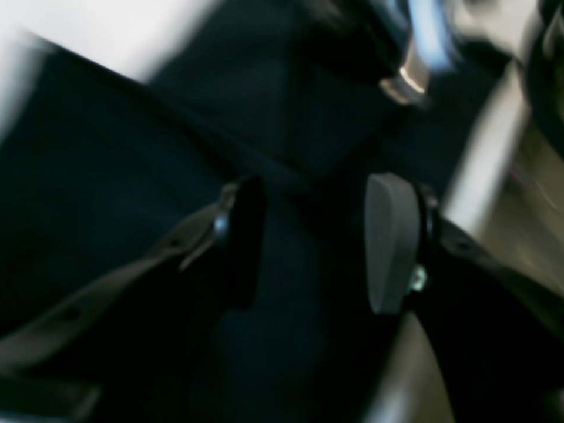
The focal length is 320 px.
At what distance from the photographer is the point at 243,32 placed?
0.192 meters

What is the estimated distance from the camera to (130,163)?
0.173 meters

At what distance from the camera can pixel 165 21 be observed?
20.4 cm

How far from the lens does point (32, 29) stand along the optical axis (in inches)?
7.72

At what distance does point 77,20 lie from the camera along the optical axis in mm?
200

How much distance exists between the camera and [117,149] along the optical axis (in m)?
0.174
